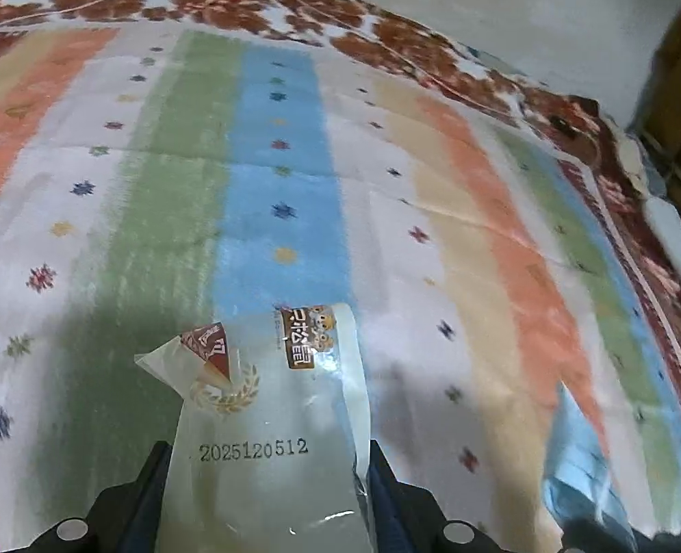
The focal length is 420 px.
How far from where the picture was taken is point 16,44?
0.477 meters

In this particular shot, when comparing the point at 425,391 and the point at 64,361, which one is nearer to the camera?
the point at 64,361

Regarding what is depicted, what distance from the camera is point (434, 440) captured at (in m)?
0.293

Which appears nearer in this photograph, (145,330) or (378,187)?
(145,330)

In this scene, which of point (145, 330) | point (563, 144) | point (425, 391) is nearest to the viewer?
point (145, 330)

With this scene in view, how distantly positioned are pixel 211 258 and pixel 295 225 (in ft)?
0.295

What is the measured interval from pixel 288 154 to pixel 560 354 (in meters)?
0.375

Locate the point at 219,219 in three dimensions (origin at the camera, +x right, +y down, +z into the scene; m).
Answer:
(-0.104, -0.052, 0.357)

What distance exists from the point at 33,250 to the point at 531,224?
623 mm

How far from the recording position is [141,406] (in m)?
0.226

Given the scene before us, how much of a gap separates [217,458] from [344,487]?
34 millimetres

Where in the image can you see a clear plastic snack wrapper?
[269, 452]

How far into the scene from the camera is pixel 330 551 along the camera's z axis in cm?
8.9

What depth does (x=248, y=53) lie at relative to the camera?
61.6 centimetres

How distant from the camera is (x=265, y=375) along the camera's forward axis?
0.341 ft

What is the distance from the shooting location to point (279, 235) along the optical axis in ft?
1.210

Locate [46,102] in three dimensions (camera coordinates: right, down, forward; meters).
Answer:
(-0.340, -0.234, 0.392)

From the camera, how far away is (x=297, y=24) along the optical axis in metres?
0.763
